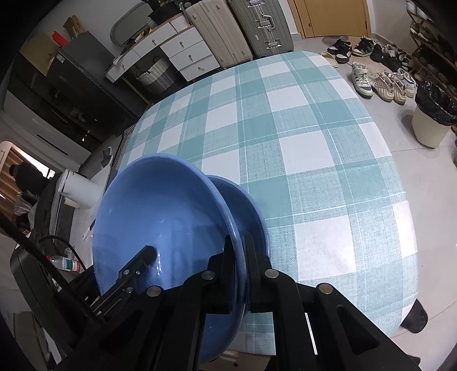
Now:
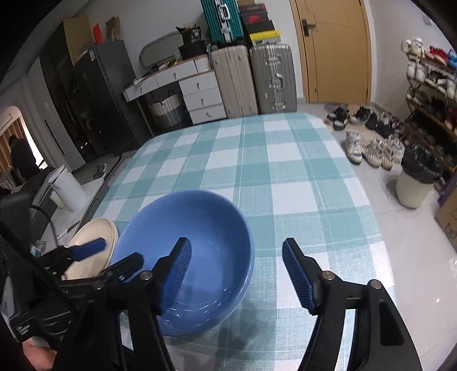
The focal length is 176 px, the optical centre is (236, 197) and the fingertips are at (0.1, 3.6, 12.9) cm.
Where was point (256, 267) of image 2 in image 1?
[274, 238]
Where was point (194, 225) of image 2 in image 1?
[197, 202]
